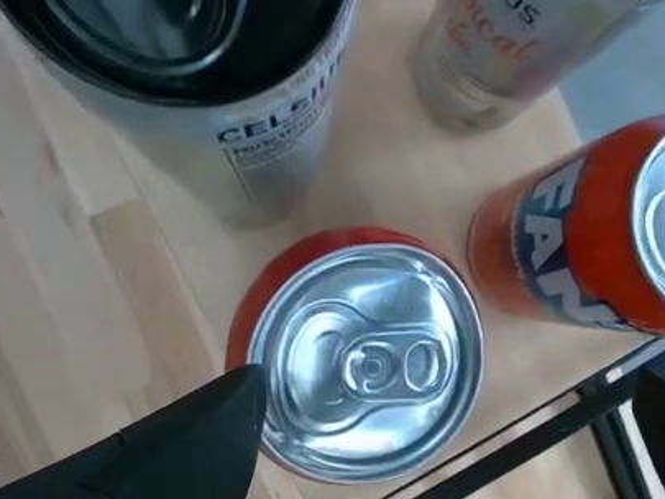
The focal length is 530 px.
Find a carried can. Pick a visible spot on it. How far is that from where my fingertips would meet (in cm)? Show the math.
Where the fingertips would meet: pixel (462, 386), depth ≈ 10.9 cm
Carried can: pixel (644, 237), depth ≈ 13.7 cm
Forward = object depth - fingertip depth = 13.7 - 10.9 = 2.8 cm
Right of the fingertips ≈ 5.0 cm
Down from the fingertips ≈ -3.4 cm
Total distance = √(forward² + right² + down²) = √(2.8² + 5.0² + (-3.4)²) = 6.7 cm
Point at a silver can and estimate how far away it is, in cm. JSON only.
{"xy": [503, 46], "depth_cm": 17.0}
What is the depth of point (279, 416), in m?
0.116
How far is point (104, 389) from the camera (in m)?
0.351
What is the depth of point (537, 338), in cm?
26.0
